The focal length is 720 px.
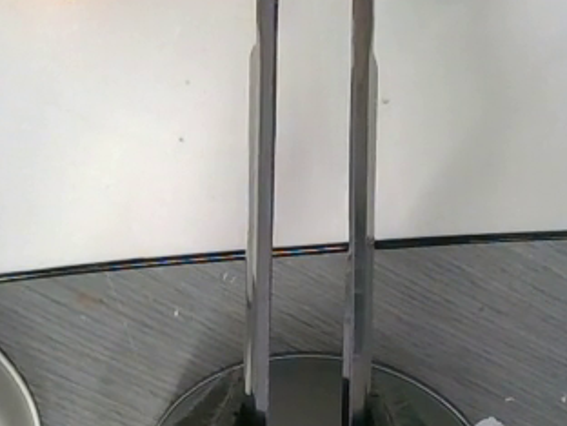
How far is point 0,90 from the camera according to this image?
0.671ft

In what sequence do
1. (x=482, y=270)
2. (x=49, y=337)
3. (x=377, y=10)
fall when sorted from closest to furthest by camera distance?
(x=377, y=10), (x=482, y=270), (x=49, y=337)

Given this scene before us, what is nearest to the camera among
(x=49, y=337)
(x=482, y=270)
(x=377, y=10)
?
(x=377, y=10)

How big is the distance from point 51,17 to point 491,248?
0.465ft

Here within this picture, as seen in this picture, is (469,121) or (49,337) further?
(49,337)

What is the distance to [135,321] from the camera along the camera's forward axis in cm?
24.4

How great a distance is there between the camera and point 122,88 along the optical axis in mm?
203

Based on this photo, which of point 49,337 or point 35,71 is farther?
point 49,337

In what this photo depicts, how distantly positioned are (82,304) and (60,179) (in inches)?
2.08

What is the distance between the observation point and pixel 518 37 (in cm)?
18.4

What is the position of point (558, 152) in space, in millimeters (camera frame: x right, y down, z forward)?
(73, -16, 188)

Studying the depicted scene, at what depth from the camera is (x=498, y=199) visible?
0.638 feet

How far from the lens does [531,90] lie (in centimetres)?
18.7

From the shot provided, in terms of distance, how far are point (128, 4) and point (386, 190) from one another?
84 mm

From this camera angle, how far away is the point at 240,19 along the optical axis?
194mm

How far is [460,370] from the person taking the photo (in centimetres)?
23.7

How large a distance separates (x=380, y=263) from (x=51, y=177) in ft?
0.33

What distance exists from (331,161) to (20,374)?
0.14 metres

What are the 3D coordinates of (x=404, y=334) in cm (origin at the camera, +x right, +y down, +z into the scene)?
(4.0, 4.0, 23.4)

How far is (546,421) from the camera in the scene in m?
0.24

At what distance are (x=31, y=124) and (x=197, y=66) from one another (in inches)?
1.96

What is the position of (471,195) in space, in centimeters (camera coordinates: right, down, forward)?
(5.2, -0.4, 19.6)

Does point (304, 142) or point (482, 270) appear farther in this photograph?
point (482, 270)
